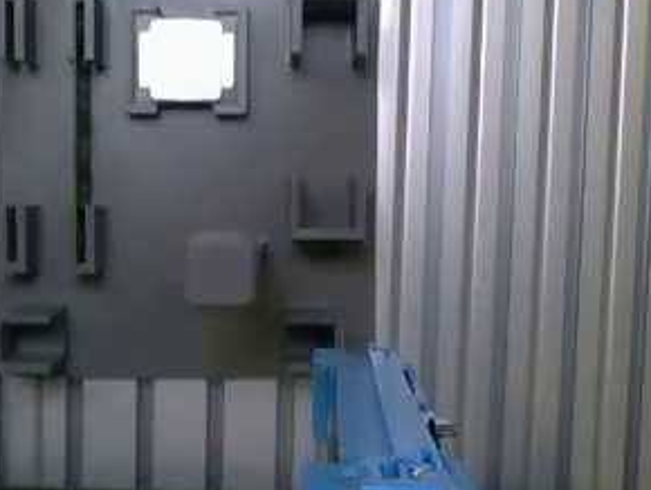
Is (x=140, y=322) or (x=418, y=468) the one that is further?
(x=140, y=322)

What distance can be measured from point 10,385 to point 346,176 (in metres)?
0.22

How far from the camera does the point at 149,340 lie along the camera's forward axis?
1.582 feet

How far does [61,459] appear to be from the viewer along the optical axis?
0.48m

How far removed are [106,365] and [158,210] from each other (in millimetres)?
89

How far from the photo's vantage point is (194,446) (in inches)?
19.34

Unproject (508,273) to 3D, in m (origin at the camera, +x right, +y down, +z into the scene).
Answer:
(0.103, 0.016, 0.504)

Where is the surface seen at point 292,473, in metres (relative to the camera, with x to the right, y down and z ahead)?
(-0.018, 0.128, 0.494)

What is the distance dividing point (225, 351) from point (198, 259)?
14.8 centimetres

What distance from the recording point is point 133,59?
47.4 centimetres

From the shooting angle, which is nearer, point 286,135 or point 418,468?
point 418,468

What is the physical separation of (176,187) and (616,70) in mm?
257

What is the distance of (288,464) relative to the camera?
49.5 centimetres

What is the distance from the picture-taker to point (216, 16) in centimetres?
47.9

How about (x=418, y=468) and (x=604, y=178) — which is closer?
(x=418, y=468)

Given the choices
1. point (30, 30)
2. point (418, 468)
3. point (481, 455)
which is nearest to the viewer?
point (418, 468)

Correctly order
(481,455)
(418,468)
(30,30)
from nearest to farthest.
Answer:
(418,468), (30,30), (481,455)

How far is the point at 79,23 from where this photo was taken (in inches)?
18.56

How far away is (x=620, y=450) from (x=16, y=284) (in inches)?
13.80

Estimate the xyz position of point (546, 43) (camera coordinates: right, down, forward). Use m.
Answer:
(0.124, -0.113, 0.507)

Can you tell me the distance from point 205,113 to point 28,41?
3.92 inches

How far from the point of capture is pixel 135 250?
480mm

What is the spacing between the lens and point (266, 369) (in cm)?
48.8
